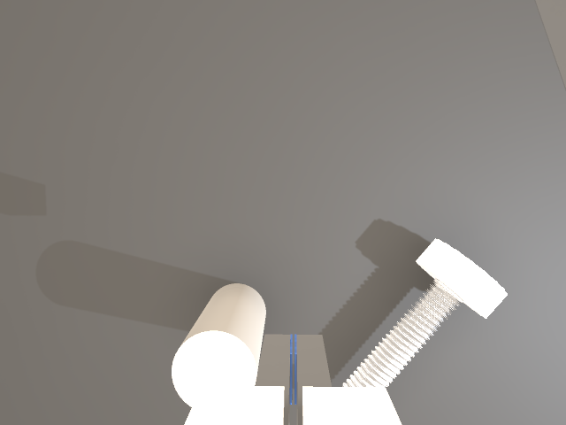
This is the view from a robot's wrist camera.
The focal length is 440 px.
What's the z-distance of the bolt seen at 430,312 from the camera?
[A] 0.416 m
[B] 0.245 m
[C] 0.706 m
B
Where along the depth axis is the cylinder seen at 222,343, counting from the camera?
[A] 0.092 m
[B] 0.189 m
[C] 0.044 m
B
How far is the bolt seen at 430,312 from the point at 480,283?
[A] 0.050 m
[B] 0.032 m
B
What depth does the camera see the point at 480,283 at?
[A] 0.135 m
[B] 0.080 m
[C] 0.230 m
C
What is the distance between the camera and the point at 226,274?
[A] 0.277 m
[B] 0.140 m
A
